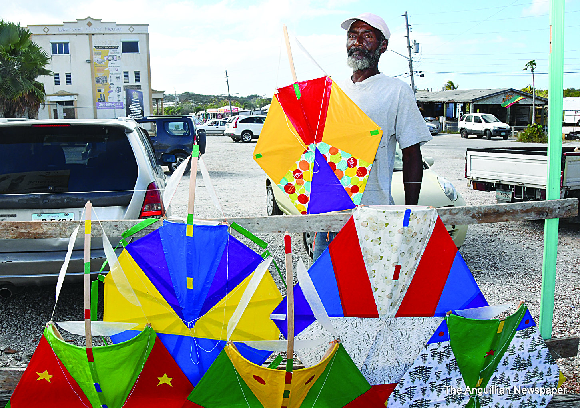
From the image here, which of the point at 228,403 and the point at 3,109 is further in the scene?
the point at 3,109

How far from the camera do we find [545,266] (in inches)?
107

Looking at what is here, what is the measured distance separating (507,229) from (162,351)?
237 inches

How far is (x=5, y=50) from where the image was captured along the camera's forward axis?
19.5 metres

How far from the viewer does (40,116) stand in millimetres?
33062

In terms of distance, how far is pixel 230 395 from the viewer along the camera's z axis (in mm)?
2045

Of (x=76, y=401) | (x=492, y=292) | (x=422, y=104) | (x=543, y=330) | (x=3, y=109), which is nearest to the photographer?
(x=76, y=401)

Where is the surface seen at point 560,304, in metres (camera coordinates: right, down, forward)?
(2.29, 0.85, 4.04)

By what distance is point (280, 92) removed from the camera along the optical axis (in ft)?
8.15

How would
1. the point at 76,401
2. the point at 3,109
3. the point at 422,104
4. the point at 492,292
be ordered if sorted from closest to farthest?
the point at 76,401
the point at 492,292
the point at 3,109
the point at 422,104

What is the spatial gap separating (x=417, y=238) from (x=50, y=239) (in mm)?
2548

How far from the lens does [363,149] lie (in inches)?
96.2

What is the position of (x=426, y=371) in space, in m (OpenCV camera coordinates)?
(0.61, 0.74, 2.12)

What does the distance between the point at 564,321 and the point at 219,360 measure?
9.65 feet

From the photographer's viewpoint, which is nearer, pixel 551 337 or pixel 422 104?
pixel 551 337

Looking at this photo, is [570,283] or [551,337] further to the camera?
[570,283]

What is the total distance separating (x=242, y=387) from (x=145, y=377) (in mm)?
440

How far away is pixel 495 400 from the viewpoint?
7.09 feet

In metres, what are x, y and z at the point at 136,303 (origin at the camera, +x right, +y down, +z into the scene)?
(-0.68, 0.44, 2.13)

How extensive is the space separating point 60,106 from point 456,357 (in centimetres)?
3770

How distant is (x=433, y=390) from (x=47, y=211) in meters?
2.72

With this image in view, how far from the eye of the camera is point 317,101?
8.21 feet

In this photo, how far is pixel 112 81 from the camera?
140ft
